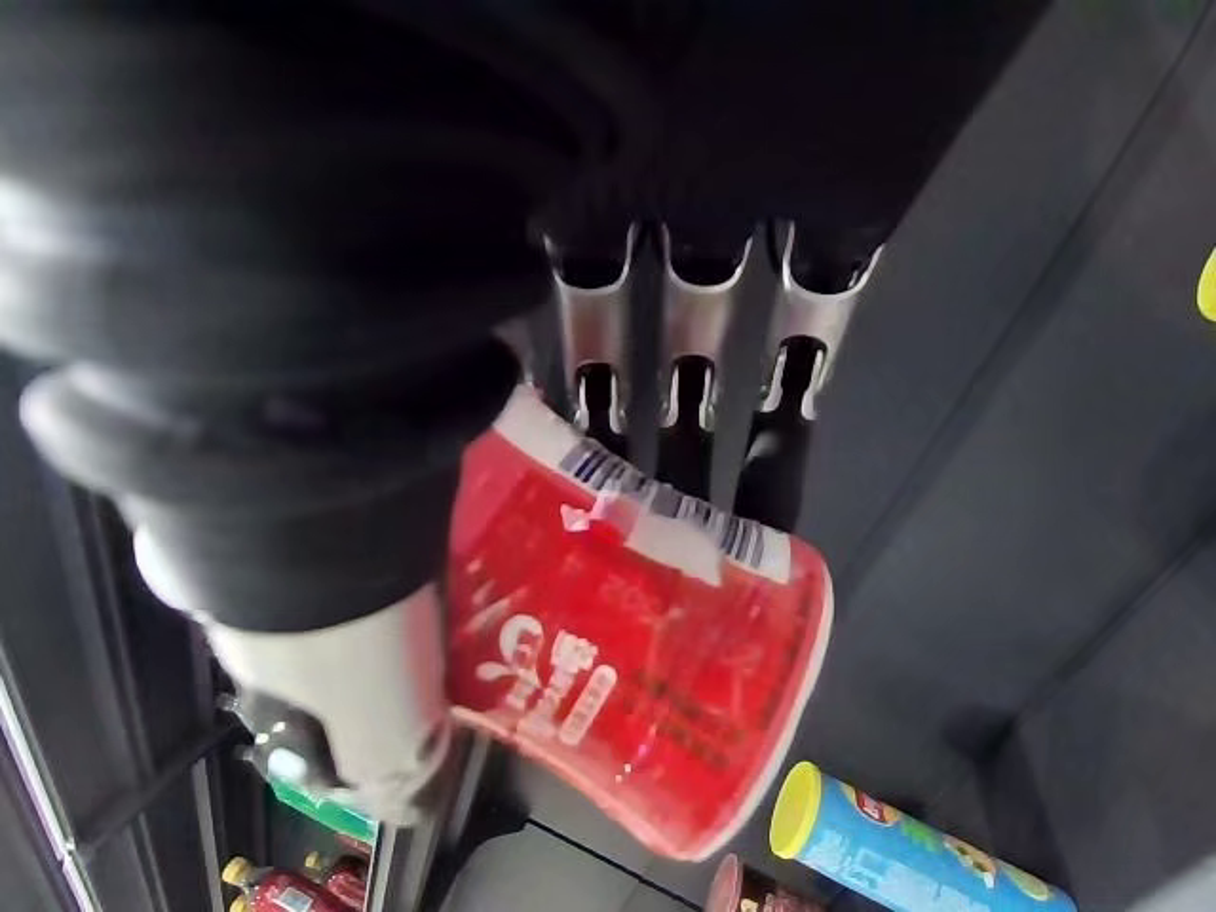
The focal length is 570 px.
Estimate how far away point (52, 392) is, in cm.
4.9
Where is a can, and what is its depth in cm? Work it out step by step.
Pixel: (639, 627)
Opposite edges: (539, 761), (685, 497)
Span in the image = sqrt((685 - 539)^2 + (761 - 497)^2) = 302 px
Actual span ≈ 5.2 cm
Depth = focal length * actual span / span in the image = 570 * 5.2 / 302 = 9.8 cm
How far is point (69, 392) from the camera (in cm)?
4.9
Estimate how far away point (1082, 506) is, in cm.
42.5
